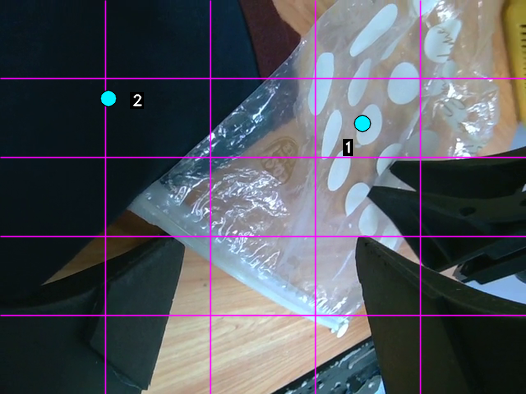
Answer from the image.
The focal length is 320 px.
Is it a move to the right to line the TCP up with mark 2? No.
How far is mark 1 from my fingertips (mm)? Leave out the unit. 127
